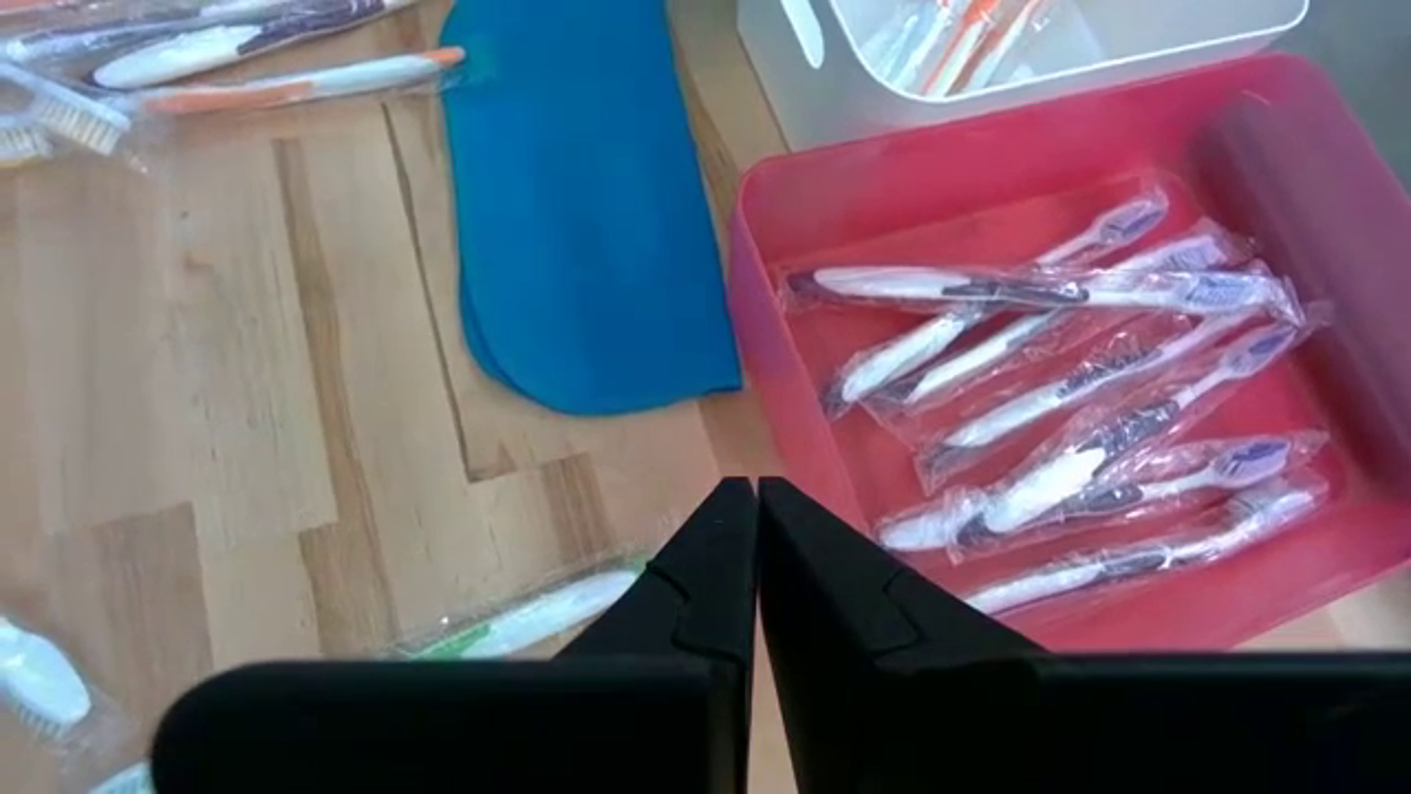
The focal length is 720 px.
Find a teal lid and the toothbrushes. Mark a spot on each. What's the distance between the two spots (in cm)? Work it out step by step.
Teal lid: at (572, 243), depth ≈ 28.2 cm
Toothbrushes: at (1054, 400), depth ≈ 28.0 cm
Difference across the image ≈ 19.8 cm
Depth difference = 28.2 - 28.0 = 0.2 cm
Total distance = sqrt(difference across the image^2 + depth difference^2) = sqrt(19.8^2 + 0.2^2) = 19.8 cm
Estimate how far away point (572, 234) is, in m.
0.28
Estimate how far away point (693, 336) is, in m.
0.28
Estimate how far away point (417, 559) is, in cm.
24.3
